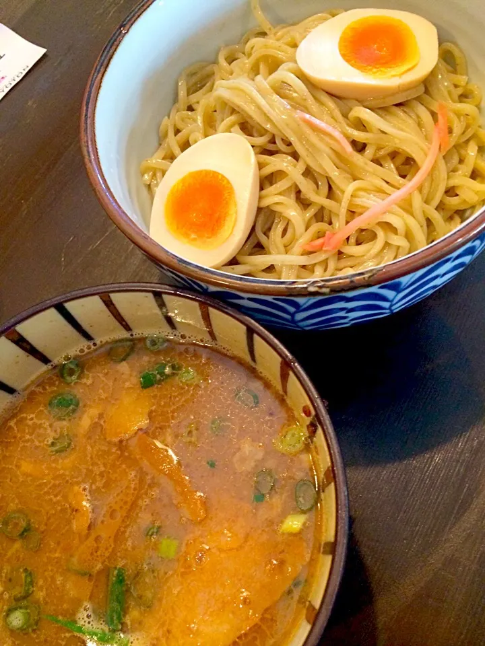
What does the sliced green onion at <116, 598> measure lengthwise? ~2.2 cm.
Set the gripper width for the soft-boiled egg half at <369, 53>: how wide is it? ~3.4 cm.
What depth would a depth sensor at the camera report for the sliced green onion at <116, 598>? ~29.7 cm.
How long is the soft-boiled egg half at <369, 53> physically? ~5.4 cm.
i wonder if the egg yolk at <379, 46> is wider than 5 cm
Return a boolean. False
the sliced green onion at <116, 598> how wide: ~0.6 cm.
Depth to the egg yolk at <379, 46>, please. ~33.6 cm.
